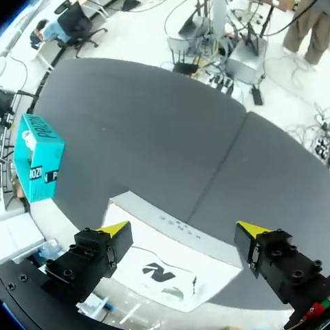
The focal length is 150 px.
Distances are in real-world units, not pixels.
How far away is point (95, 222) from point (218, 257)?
0.44 metres

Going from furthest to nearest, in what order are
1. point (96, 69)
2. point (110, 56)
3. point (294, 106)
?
1. point (110, 56)
2. point (294, 106)
3. point (96, 69)

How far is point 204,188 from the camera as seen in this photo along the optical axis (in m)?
0.37

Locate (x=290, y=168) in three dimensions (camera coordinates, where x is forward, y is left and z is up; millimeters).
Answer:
(303, -358, -6)

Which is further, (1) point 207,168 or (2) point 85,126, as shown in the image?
(2) point 85,126

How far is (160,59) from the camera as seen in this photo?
46.52 inches

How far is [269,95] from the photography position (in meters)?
0.93

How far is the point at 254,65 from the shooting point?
0.67 meters

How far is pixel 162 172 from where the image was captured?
0.40 metres

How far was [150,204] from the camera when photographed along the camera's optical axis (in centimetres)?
41.5

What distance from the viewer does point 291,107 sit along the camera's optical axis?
86.5 cm

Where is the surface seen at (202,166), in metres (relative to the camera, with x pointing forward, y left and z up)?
(0.374, -0.098, -0.003)

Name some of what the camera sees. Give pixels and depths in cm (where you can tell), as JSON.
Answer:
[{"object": "teal box", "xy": [36, 157]}, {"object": "shoe", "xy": [160, 275], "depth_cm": 34.6}]

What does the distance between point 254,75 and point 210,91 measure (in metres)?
0.74

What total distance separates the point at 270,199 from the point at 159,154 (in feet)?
1.12

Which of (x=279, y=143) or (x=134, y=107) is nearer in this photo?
(x=279, y=143)

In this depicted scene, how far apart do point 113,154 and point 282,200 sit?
53.7cm

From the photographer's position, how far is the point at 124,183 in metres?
0.44
